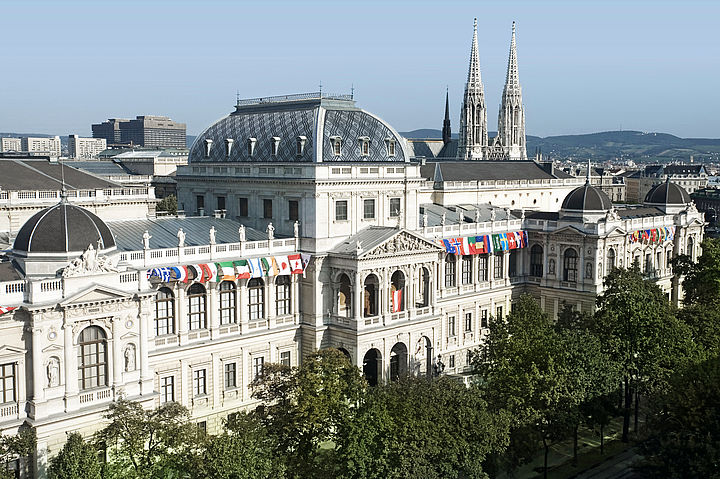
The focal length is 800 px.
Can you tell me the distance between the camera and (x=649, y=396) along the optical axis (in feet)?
209

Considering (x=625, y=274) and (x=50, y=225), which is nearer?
(x=50, y=225)

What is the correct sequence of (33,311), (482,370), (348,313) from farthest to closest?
(348,313) → (482,370) → (33,311)

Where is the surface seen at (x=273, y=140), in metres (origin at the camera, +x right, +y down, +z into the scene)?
(-8.24, -9.43, 76.00)

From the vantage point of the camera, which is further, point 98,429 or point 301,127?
point 301,127

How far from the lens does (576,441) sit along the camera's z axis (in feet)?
204

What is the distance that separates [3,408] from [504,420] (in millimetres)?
31573

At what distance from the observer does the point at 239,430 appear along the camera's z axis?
46031 mm

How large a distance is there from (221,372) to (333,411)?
18.4 meters

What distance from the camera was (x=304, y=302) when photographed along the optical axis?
236 ft

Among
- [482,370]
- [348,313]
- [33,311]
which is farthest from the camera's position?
[348,313]

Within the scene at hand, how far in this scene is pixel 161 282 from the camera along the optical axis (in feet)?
202

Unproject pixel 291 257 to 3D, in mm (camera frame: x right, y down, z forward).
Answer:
(-6067, 1594, 70688)

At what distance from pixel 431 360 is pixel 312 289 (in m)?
14.3

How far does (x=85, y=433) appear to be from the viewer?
51469 millimetres

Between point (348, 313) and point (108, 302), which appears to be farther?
point (348, 313)

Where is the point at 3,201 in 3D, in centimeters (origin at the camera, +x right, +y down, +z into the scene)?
(-3292, -351, 7369)

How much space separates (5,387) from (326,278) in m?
29.7

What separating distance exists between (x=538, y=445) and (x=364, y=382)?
14926 millimetres

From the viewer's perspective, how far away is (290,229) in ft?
242

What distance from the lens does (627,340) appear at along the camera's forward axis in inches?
2606

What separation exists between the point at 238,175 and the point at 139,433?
35986 millimetres

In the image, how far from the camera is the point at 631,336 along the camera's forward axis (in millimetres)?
66000
